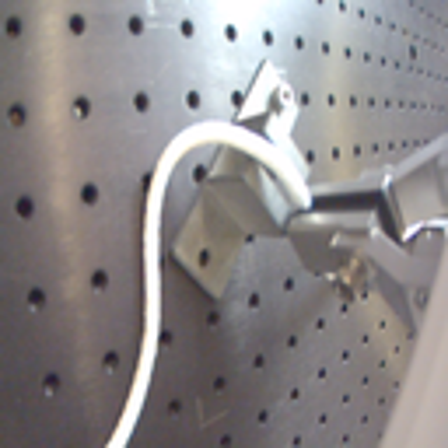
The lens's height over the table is 135 millimeters.
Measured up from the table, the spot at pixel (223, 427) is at 0 millimeters.
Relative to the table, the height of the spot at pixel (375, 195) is 73 millimeters.
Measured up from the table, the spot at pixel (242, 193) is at 22 millimeters.
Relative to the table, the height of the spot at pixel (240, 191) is 22 millimeters.
